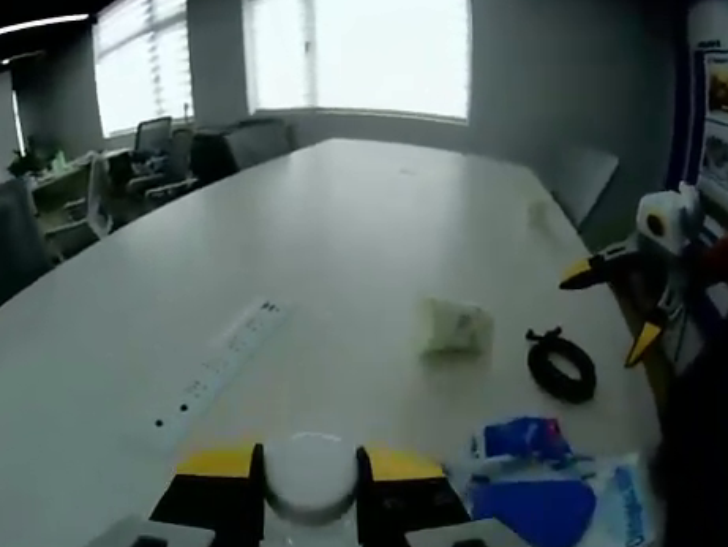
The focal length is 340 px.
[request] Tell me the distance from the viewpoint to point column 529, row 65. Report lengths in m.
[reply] 1.588
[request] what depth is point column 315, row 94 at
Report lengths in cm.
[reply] 221.3
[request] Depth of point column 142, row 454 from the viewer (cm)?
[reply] 25.4
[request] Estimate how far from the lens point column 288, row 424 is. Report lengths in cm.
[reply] 30.6
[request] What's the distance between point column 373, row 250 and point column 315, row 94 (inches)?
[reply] 82.7
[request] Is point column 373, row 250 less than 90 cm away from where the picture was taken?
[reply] Yes
